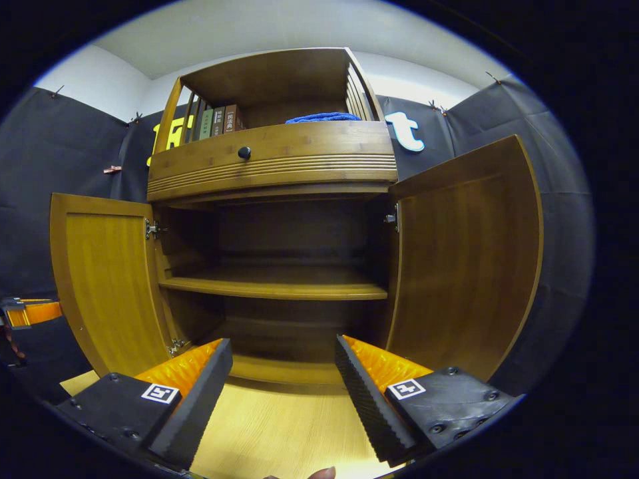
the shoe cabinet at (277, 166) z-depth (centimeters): 37.6
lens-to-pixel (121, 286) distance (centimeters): 29.4
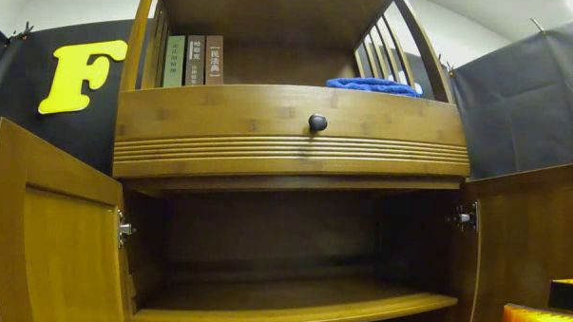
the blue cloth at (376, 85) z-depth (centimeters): 58.5
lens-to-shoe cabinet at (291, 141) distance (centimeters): 43.1
